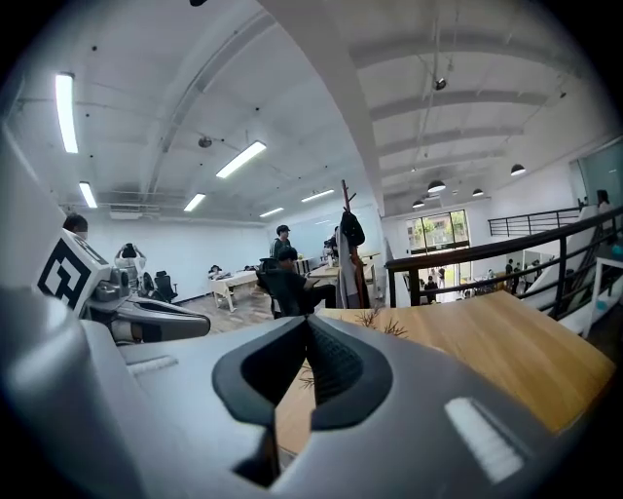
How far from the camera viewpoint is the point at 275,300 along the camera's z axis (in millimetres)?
1710

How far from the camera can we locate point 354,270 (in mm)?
1229

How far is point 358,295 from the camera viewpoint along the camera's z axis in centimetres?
119.5
